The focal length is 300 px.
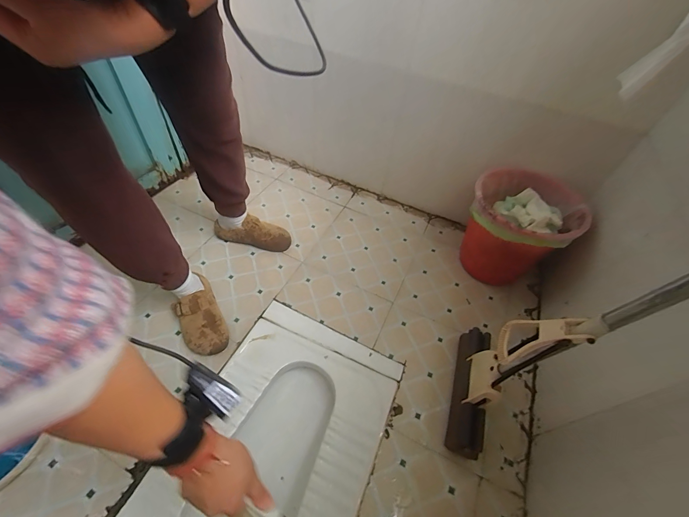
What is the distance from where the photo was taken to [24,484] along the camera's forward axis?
1.748 ft

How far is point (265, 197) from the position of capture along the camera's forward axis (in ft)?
3.580

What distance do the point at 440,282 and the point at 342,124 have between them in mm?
614

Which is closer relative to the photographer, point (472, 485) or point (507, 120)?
point (472, 485)

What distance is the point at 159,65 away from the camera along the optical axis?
0.511 m

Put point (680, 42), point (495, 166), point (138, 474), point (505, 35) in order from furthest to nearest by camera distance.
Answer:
point (495, 166) > point (505, 35) > point (138, 474) > point (680, 42)

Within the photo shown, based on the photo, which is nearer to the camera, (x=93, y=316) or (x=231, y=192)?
(x=93, y=316)

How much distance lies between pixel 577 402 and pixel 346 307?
54.3 cm

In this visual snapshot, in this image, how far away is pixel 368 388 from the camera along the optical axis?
69.3 cm

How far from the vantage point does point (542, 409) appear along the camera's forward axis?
2.313 feet

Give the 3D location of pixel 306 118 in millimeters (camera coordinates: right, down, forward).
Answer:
(-132, -487, 1040)

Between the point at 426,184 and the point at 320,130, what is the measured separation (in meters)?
0.433

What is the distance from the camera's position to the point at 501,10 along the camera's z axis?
2.177ft

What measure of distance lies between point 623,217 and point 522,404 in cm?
44.6

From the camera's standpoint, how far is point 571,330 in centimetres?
42.1

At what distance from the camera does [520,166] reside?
32.53 inches

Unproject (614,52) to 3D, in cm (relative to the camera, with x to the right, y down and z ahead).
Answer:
(50.6, -38.6, 56.0)

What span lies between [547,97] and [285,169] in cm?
87.3

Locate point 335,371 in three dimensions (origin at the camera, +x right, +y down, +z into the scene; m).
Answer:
(-0.021, 0.270, 0.715)

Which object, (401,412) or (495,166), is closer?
(401,412)

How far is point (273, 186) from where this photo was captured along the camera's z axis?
3.720 feet

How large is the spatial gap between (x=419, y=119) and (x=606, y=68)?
43.0 cm

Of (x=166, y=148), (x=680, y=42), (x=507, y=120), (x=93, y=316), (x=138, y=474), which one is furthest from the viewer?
(x=166, y=148)
